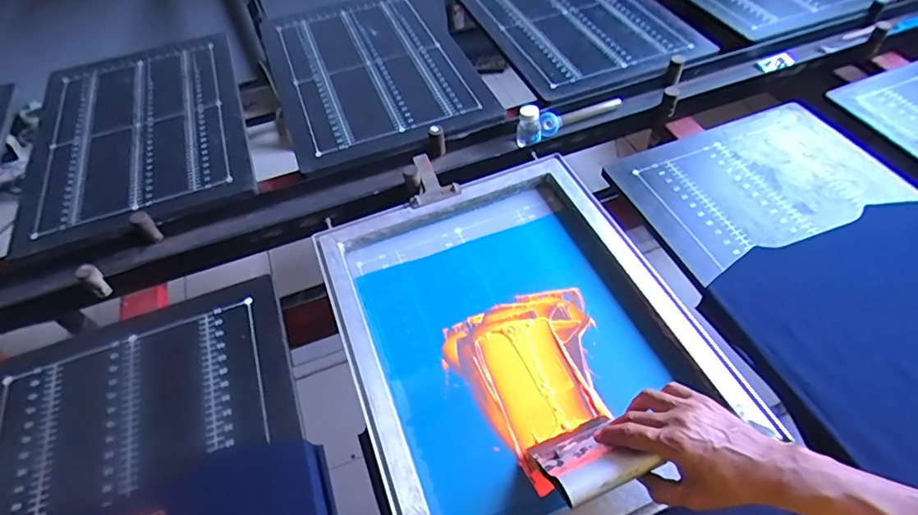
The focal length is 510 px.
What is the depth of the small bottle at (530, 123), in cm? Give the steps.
Opposite edges: (528, 104), (528, 145)
Real size: about 7.0 cm
Size in the image = 145 - 104 = 41 px
Distance = focal length * real size / size in the image = 510 * 7.0 / 41 = 87.1 cm
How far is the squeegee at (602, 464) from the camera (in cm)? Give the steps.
Opposite edges: (567, 506), (664, 459)
Real size: about 10.8 cm
Size in the image = sqrt((664 - 567)^2 + (506 - 459)^2) = 108 px
Distance = focal length * real size / size in the image = 510 * 10.8 / 108 = 51.0 cm
